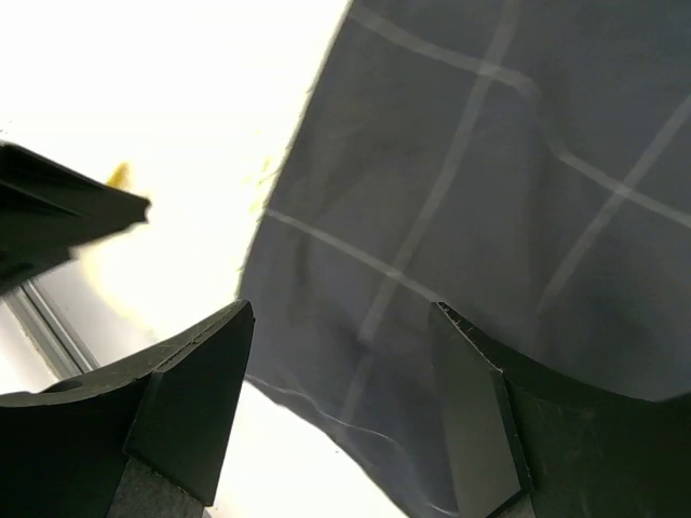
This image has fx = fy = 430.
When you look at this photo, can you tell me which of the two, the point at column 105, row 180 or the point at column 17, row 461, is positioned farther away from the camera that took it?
The point at column 105, row 180

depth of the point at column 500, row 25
20.6 centimetres

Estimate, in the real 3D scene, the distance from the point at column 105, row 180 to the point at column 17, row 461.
38.4 centimetres

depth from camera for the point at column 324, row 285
24.2 centimetres

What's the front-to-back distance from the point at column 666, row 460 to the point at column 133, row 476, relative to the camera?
3.2 centimetres

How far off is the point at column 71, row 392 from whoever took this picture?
7.2 centimetres

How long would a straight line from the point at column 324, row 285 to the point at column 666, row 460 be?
20.7 centimetres

